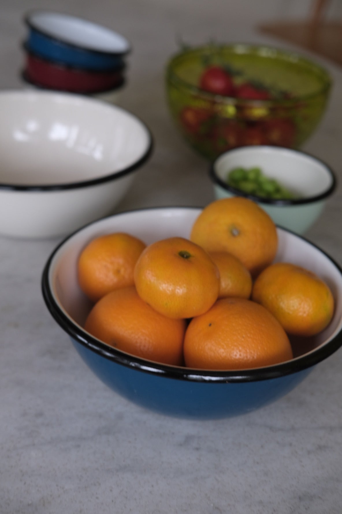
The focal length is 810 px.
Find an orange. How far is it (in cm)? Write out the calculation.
Pixel: (236, 337)
Edge pixels: (184, 339), (287, 336)
Size in pixels = sqrt((287 - 184)**2 + (339 - 336)**2) = 103 px
Actual size ~ 7.3 cm
Depth = focal length * actual size / size in pixels = 810 * 7.3 / 103 = 57.4 cm
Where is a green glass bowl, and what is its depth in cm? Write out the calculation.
Pixel: (239, 113)
Edge pixels: (167, 98), (327, 98)
Size in pixels = 327 - 167 = 160 px
Actual size ~ 17.3 cm
Depth = focal length * actual size / size in pixels = 810 * 17.3 / 160 = 87.6 cm
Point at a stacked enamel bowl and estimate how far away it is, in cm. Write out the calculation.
Pixel: (74, 55)
Edge pixels: (27, 38), (124, 75)
Size in pixels = sqrt((124 - 27)**2 + (75 - 38)**2) = 104 px
Actual size ~ 12.1 cm
Depth = focal length * actual size / size in pixels = 810 * 12.1 / 104 = 94.2 cm
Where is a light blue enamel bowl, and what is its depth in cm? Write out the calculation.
Pixel: (284, 172)
Edge pixels: (214, 161), (327, 198)
Size in pixels = sqrt((327 - 214)**2 + (198 - 161)**2) = 119 px
Actual size ~ 11.8 cm
Depth = focal length * actual size / size in pixels = 810 * 11.8 / 119 = 80.3 cm
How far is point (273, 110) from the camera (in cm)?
83.7
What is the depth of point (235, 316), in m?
0.577
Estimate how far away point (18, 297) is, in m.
0.699
